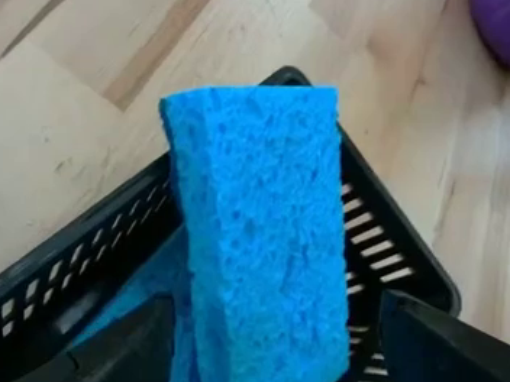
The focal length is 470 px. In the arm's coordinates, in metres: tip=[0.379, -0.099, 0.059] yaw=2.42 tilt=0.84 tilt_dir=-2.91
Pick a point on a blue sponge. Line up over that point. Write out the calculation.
Blue sponge: at (257, 253)
Going straight down, the gripper lands at: (251, 316)
Offset right in the picture ≈ 0.000 m
Offset up in the picture ≈ 0.015 m
Picture right, in the arm's axes = (cos(yaw), sin(yaw)) = (cos(2.42), sin(2.42)) = (-0.751, 0.661)
Picture up, in the arm's axes = (-sin(yaw), cos(yaw)) = (-0.661, -0.751)
Move = offset right × picture right + offset up × picture up = 0.000 × (-0.751, 0.661) + 0.015 × (-0.661, -0.751) = (-0.010, -0.011) m
Target = tip + move = (0.379, -0.099) + (-0.010, -0.011) = (0.369, -0.110) m
Distance to move = √((-0.010)² + (-0.011)²) = 0.015 m
Lined up before moving (within 0.02 m)? 0.015 < 0.02, so yes
